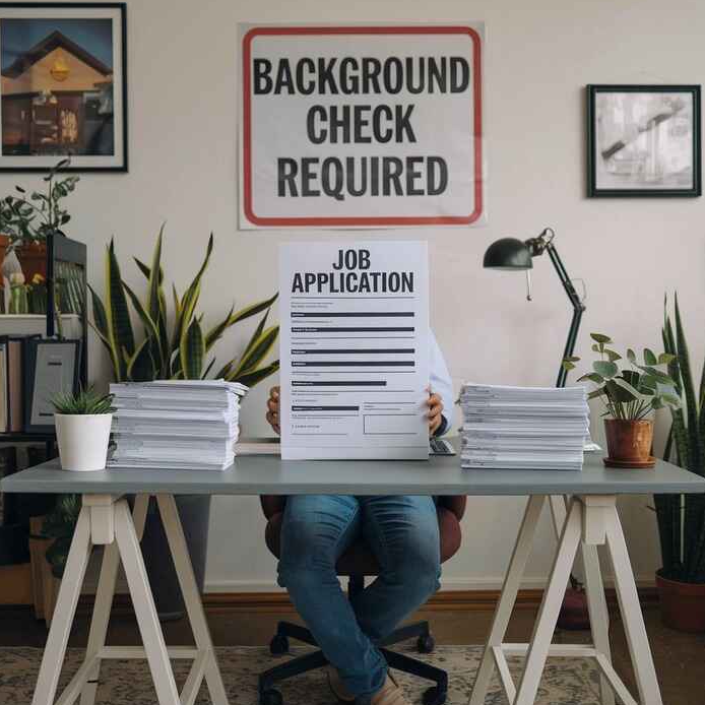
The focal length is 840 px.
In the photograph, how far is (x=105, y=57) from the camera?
124 inches

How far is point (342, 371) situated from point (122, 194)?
1.71 metres

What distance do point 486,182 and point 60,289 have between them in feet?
5.17

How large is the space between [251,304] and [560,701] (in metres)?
1.72

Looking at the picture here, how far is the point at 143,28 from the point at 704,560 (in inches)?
109

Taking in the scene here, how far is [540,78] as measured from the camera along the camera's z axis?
316cm

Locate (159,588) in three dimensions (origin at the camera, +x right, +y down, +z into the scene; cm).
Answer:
(-67, 82, 293)

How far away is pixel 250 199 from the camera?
10.4 feet

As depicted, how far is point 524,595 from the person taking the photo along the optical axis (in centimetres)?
317

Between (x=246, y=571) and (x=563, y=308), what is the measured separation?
1.56 meters

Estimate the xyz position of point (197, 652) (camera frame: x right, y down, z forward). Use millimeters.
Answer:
(-382, 740, 2075)

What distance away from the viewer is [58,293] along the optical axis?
2817mm

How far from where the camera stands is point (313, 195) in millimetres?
3152

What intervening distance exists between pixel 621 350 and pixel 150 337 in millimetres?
1741

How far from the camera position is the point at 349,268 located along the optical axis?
5.98 ft

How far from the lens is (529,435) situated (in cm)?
173

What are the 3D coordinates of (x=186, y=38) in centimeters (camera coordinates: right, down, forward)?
(-62, -117, 314)

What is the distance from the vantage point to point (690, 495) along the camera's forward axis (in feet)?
9.66
